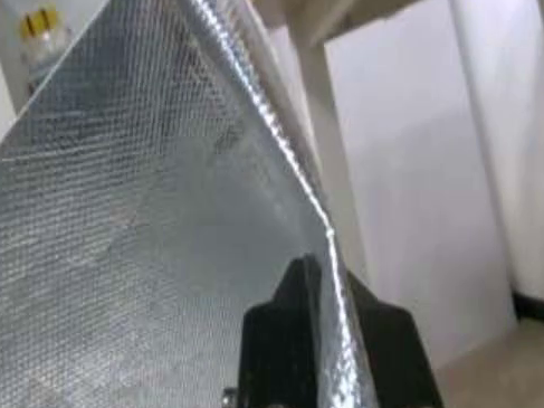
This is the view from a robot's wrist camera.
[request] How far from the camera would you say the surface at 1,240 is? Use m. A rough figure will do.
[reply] The camera is 0.16 m from the surface at 1,240.
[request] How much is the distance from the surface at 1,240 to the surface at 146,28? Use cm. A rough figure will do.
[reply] The distance is about 6 cm.
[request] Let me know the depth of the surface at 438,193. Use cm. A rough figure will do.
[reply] Depth: 140 cm.
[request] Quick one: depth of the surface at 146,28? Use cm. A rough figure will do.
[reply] The surface at 146,28 sits about 15 cm away.
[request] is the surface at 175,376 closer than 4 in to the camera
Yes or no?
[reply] no
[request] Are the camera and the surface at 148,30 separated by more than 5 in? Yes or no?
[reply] yes
